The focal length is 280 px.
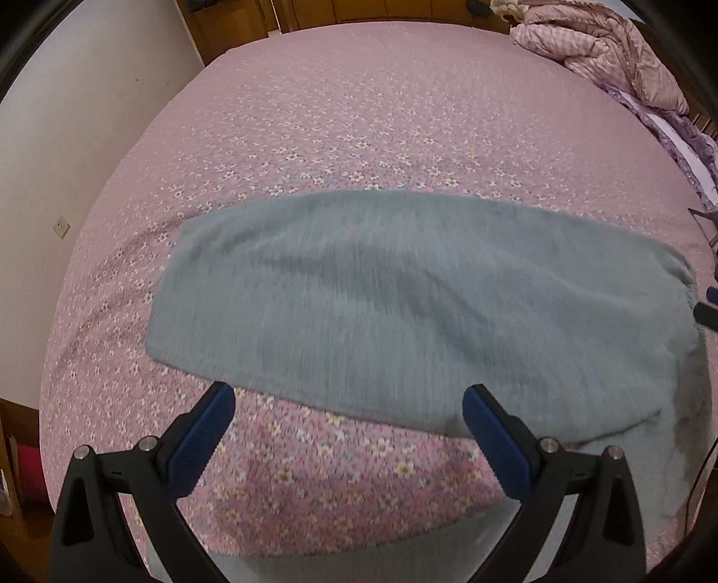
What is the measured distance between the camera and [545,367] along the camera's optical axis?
142 millimetres

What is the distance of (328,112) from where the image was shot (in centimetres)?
31.1

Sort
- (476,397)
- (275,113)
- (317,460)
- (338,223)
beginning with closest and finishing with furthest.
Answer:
(476,397) → (317,460) → (338,223) → (275,113)

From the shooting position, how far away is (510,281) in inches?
6.86

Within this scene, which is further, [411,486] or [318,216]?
[318,216]

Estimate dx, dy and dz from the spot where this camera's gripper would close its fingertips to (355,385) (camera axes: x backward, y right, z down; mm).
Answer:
(-32, 3, 14)

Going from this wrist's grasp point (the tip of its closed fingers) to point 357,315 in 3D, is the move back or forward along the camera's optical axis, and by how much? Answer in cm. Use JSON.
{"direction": "forward", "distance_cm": 5.1}

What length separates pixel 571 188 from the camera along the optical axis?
23.6cm

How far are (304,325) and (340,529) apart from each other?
0.456 feet

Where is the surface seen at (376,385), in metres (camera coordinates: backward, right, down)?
(-0.161, 0.016, 0.049)

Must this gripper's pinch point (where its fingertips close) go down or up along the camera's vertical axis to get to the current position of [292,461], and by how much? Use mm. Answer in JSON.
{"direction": "down", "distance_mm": 63}

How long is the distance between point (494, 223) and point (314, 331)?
168 mm

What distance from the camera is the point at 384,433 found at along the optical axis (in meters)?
0.152

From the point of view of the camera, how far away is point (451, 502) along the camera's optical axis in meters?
0.127

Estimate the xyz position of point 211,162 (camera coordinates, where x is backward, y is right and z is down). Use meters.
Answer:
(-0.287, -0.180, -0.185)

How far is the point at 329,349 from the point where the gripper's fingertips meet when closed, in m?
0.046

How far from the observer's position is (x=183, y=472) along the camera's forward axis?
2.45 inches

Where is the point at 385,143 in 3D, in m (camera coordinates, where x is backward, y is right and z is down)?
(-0.266, 0.039, -0.180)

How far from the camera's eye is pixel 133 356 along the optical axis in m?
0.191

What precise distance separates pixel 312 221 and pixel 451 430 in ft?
0.606

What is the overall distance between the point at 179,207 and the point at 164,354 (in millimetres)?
171

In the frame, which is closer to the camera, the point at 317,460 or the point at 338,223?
the point at 317,460

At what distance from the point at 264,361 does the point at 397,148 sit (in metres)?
0.250

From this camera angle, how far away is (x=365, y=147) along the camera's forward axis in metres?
0.263

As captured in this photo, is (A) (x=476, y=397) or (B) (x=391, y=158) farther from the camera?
(B) (x=391, y=158)

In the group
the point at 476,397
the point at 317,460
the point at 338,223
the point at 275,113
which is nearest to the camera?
the point at 476,397

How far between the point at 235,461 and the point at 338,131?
0.348m
